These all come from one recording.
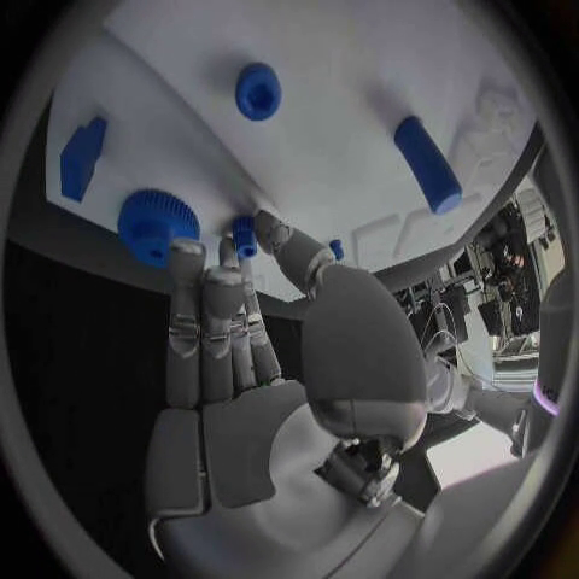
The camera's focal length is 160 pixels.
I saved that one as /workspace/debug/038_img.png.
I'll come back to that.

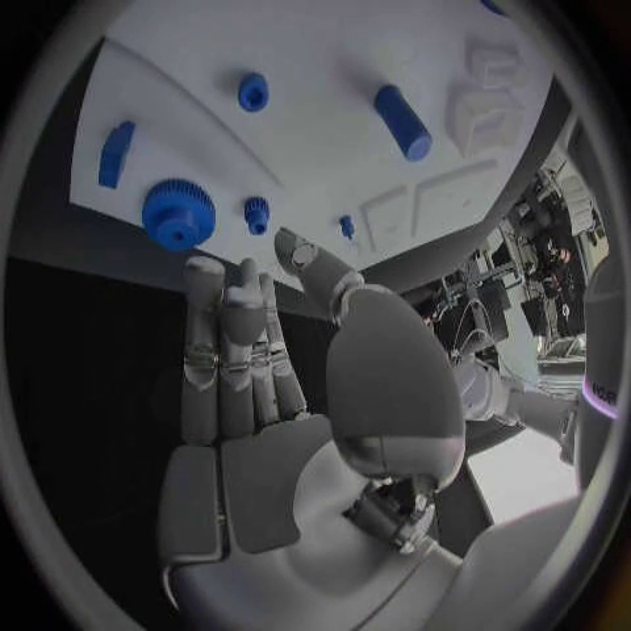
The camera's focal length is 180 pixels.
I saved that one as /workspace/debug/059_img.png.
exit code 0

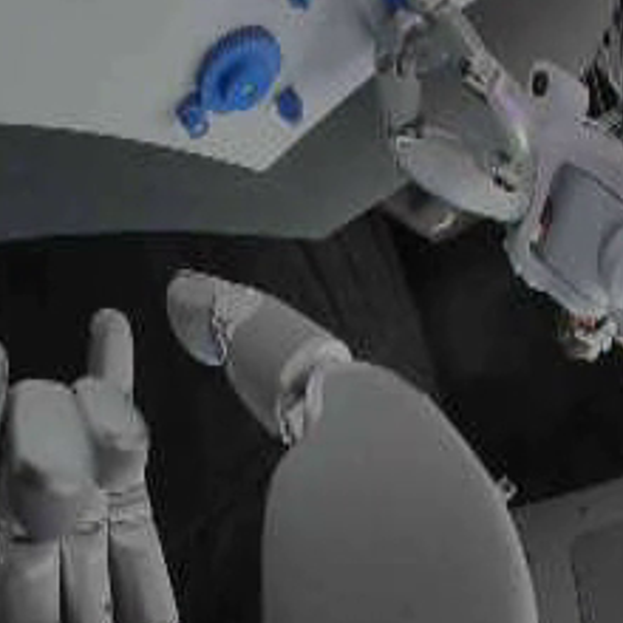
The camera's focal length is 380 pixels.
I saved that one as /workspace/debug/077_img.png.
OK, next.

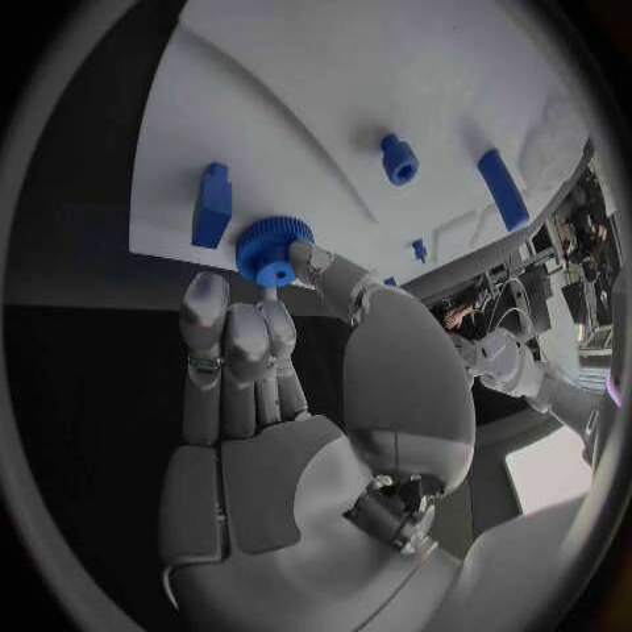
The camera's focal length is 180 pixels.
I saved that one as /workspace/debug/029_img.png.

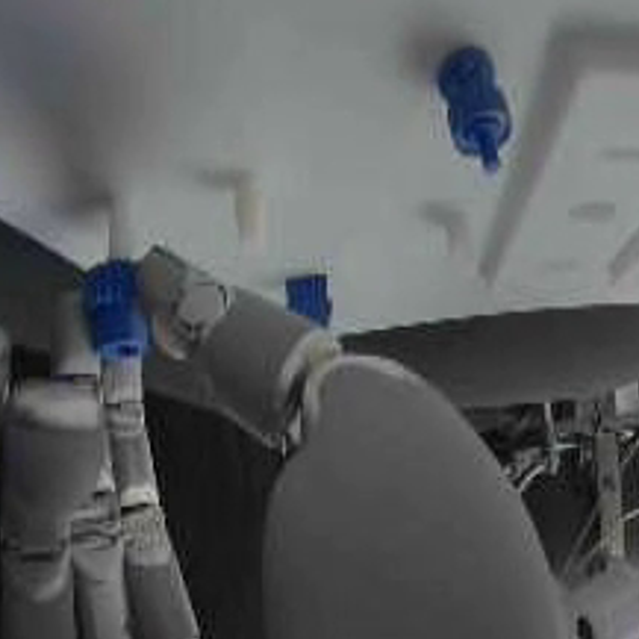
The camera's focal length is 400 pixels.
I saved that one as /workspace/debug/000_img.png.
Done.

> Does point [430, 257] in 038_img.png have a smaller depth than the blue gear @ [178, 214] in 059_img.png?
Nope.
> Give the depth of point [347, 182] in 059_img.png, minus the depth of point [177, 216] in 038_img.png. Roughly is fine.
5 centimetres.
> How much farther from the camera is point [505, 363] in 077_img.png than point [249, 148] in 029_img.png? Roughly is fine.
265 centimetres.
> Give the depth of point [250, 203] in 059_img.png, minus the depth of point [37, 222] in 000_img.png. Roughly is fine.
2 centimetres.
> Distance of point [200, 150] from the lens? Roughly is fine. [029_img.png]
Approx. 5 centimetres.
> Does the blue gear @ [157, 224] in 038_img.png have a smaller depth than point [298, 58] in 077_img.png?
Yep.
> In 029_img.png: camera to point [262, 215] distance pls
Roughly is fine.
Approx. 10 centimetres.
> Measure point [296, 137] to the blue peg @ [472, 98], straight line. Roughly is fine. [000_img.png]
Approx. 5 centimetres.
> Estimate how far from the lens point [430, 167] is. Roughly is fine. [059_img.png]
Approx. 13 centimetres.
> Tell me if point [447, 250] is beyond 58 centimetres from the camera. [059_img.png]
Nope.
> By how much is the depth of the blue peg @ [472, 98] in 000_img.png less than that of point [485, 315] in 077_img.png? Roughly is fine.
266 centimetres.
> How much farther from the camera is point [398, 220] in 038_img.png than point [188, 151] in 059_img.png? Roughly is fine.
6 centimetres.
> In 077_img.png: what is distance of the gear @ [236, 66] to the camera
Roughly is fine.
Approx. 24 centimetres.
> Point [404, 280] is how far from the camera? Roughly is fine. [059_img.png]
Approx. 52 centimetres.
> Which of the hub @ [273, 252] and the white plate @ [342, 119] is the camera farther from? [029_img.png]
The hub.
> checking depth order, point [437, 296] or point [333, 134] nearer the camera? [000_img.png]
Point [333, 134].
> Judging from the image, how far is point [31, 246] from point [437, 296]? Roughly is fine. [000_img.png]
Approx. 19 centimetres.
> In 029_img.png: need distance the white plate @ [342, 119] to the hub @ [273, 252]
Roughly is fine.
Approx. 8 centimetres.
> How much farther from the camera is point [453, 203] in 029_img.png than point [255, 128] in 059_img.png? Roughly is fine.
4 centimetres.
